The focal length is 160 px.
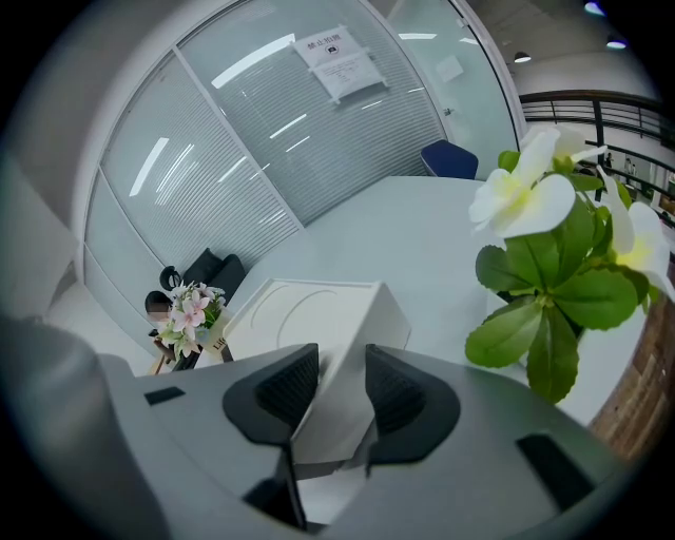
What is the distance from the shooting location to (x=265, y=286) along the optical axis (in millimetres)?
273

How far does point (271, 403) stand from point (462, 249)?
26.1 centimetres

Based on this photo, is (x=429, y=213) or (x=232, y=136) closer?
(x=429, y=213)

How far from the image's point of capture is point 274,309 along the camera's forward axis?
0.204 meters

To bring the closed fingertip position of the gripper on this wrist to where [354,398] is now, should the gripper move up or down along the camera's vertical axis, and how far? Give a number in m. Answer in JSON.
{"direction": "down", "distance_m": 0.035}

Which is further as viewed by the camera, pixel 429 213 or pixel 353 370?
pixel 429 213

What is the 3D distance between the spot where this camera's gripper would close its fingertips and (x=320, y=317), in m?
0.041

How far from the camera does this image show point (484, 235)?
184 millimetres

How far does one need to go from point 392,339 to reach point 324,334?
0.195ft

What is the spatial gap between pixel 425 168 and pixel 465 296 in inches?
31.33

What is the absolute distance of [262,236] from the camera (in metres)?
0.888

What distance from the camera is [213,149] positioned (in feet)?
2.005

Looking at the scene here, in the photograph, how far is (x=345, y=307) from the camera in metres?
0.137

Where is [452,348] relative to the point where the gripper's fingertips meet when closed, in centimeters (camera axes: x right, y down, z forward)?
(11.1, 2.0, 1.3)

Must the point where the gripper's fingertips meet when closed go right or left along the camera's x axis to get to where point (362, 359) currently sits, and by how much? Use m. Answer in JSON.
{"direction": "right", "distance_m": 0.023}

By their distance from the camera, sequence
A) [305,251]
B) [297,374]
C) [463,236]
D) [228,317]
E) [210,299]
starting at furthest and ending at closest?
[305,251] > [228,317] > [210,299] > [463,236] > [297,374]

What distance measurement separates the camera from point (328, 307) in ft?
0.493

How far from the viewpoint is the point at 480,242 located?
0.182m

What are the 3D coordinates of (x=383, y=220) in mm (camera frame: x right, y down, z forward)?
(114, -126, 400)

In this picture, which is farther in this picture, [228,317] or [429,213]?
[228,317]

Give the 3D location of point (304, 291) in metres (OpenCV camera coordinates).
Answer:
(-0.045, 0.029, 0.196)

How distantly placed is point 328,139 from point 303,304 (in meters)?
0.900

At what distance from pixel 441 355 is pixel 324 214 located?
86.6cm

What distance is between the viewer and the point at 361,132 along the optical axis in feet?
2.314

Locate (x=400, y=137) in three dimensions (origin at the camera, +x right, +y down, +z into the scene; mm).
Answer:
(348, -758, 733)

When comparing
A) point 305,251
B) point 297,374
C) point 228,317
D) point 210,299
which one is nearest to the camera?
point 297,374

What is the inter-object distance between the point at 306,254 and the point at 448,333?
0.465m
